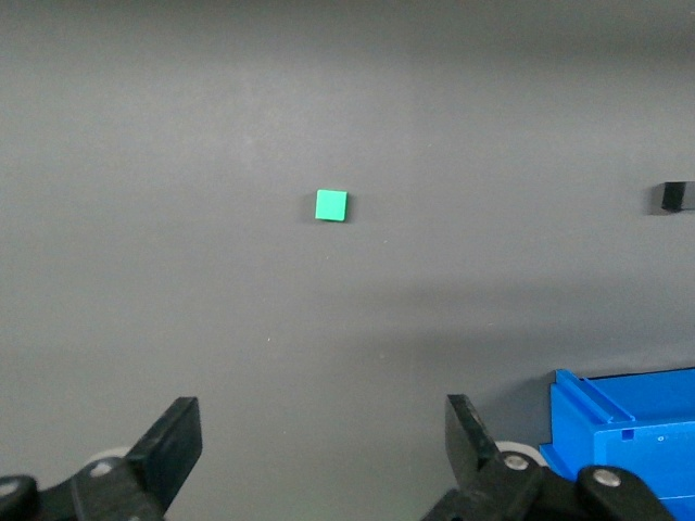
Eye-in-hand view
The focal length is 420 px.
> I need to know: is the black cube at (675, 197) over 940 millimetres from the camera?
No
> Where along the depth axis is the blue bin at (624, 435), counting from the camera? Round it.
Approx. 45 centimetres
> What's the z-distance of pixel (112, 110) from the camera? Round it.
Approx. 53 centimetres
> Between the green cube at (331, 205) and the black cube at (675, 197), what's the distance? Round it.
Approx. 43 centimetres
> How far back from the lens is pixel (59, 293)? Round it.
Approx. 58 centimetres
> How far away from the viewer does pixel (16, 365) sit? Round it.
Approx. 60 centimetres
